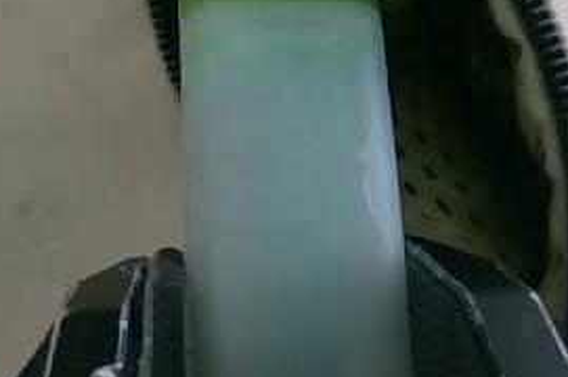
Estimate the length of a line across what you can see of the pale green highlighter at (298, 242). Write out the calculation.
Real span ≈ 2.3 cm
Edge pixels: (187, 247), (400, 239)
Span in pixels = sqrt((400 - 187)^2 + (247 - 239)^2) = 213 px
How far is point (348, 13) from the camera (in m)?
0.093
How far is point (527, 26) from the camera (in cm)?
9.8
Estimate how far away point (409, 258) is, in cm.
8.7
